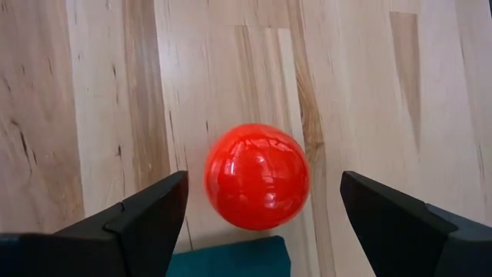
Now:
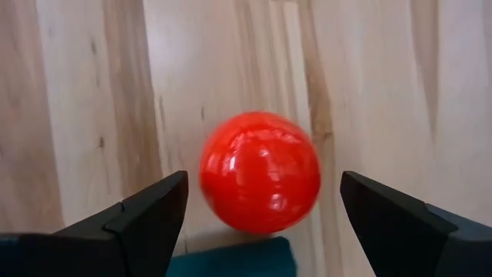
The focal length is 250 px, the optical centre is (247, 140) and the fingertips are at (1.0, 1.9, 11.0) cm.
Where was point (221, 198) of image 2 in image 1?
[223, 199]
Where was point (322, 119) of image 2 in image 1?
[313, 131]
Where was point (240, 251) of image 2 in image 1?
[240, 248]
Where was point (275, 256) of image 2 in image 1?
[271, 254]
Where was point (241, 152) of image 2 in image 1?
[240, 158]
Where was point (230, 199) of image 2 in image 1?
[231, 200]
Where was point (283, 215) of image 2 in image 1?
[277, 213]
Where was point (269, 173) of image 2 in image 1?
[265, 176]
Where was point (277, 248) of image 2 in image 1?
[274, 246]
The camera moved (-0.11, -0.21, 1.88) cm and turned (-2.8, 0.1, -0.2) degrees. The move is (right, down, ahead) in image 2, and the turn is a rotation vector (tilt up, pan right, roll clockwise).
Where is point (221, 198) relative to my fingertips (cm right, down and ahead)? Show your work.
Same point in image 1: (223, 199)
Lens distortion: small
Corrected for the turn = (223, 199) rotated by (2.8, -0.1, 0.2) degrees = (223, 186)
Shift in y = 186 - 198 = -12 px
Pixels from centre = 186 - 140 = 46 px
Depth = (focal length * move down - pixels from centre * move ahead) / shift = (250 * (-0.21) - 46 * 1.88) / (-12) = (-52.5 - 86.48) / (-12) = -138.98 / (-12) = 11.6 cm
Right of the camera = (x - centre x) * depth / focal length = (221 - 247) * 11.6 / 250 = -1.2 cm
Down from the camera = (y - centre y) * depth / focal length = (198 - 140) * 11.6 / 250 = 2.7 cm
From the fingertips = (right, down, depth) - fingertips = (-1.2, 2.7, 11.6) - (1.0, 1.9, 11.0) = (-2.2, 0.8, 0.6) cm
Between the fingers? maybe
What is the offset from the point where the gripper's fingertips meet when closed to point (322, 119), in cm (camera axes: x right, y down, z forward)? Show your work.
Same point in image 1: (313, 131)
Lens distortion: small
Corrected for the turn = (313, 131) rotated by (2.8, -0.1, 0.2) degrees = (313, 119)
Shift in x = 313 - 322 = -9 px, too small to triangulate
Depth by eye ~ 16.8 cm
Right of the camera = (x - centre x) * depth / focal length = (322 - 247) * 16.8 / 250 = 5.0 cm
Down from the camera = (y - centre y) * depth / focal length = (119 - 140) * 16.8 / 250 = -1.4 cm
From the fingertips = (right, down, depth) - fingertips = (5.0, -1.4, 16.8) - (1.0, 1.9, 11.0) = (4.0, -3.3, 5.8) cm
Between the fingers? no
